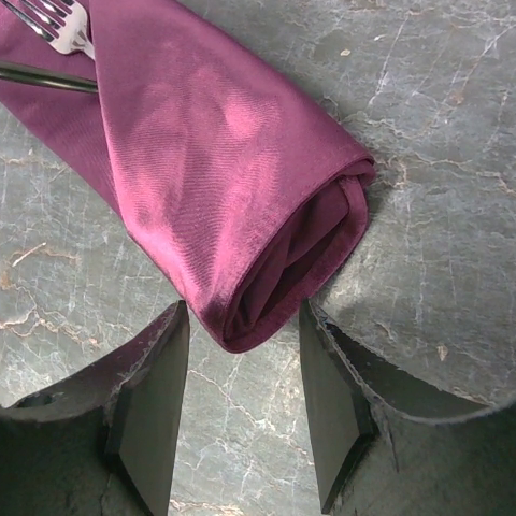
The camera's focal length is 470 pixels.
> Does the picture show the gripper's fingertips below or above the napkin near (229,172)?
below
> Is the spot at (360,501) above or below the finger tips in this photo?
below
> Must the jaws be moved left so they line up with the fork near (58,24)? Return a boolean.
true
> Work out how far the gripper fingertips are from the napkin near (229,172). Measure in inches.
1.9in
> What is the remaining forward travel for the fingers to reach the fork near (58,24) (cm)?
16.5cm
